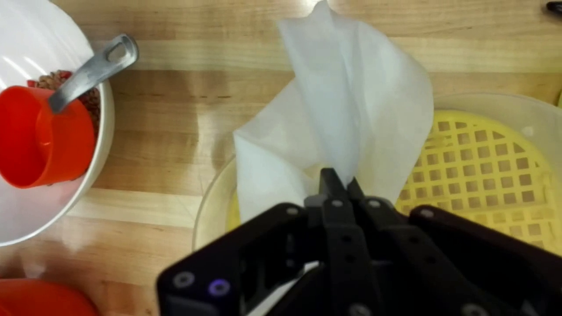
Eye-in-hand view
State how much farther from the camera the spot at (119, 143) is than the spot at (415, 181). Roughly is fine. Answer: 0.06 m
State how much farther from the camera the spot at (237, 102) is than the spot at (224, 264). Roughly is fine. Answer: 0.17 m
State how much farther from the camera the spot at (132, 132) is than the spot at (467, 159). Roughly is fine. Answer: 0.06 m
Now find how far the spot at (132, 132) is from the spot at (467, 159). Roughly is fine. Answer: 0.26 m
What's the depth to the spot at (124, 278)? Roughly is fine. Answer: 0.28 m
